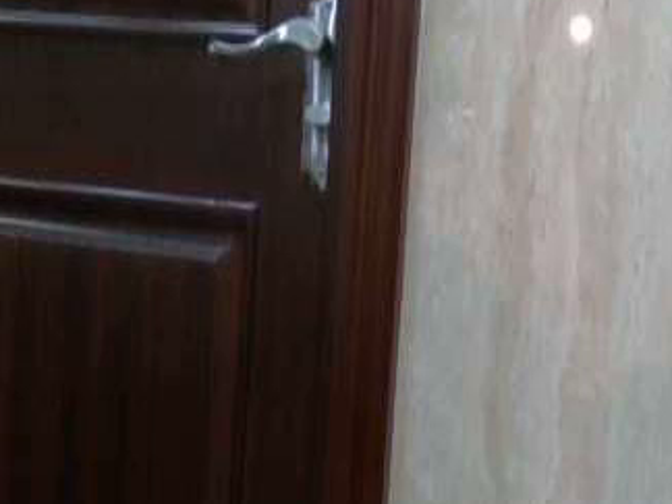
Checking: how far is point (x=608, y=368) from my camera right now?

Around 50.4 cm.

Based on this photo, what's the distance between point (x=65, y=378) and point (x=187, y=496)?

approx 17.4 cm

How far away does point (x=648, y=152) sit from the point where this was shot?

Roughly 50.2 cm.

Using depth, how far is point (x=648, y=152) from point (x=158, y=291)?

Around 51.6 cm.

Of point (x=513, y=417) and point (x=187, y=496), which sits deeper in the scene?

That would be point (x=187, y=496).

How far is point (x=65, y=378) from where the picture was taken?

It's roughly 80.8 cm from the lens.

Which is nearest the camera out of point (x=158, y=291) and point (x=525, y=281)?

The nearer one is point (x=525, y=281).

